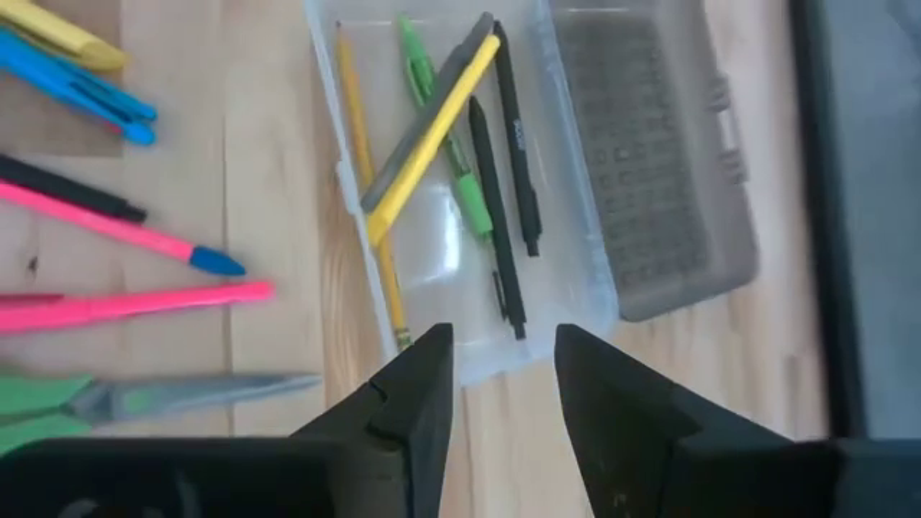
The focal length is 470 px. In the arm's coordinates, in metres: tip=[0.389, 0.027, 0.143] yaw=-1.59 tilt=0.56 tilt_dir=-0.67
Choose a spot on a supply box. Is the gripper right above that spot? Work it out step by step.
Supply box: pixel (567, 236)
Where the gripper would land: (389, 319)
Error right in the image ≈ 0.113 m
Error up in the image ≈ 0.049 m
Image right, in the arm's axes = (cos(yaw), sin(yaw)) = (cos(-1.59), sin(-1.59)) = (-0.019, -1.000)
Image up, in the arm's axes = (-sin(yaw), cos(yaw)) = (1.000, -0.019)
Move = error right × image right + error up × image up = 0.113 × (-0.019, -1.000) + 0.049 × (1.000, -0.019) = (0.047, -0.114) m
New position = tip + move = (0.389, 0.027) + (0.047, -0.114) = (0.436, -0.087) m
Distance to move = √(0.047² + (-0.114)²) = 0.123 m
Lined up (within 0.02 m)? 0.123 ≥ 0.02, so no
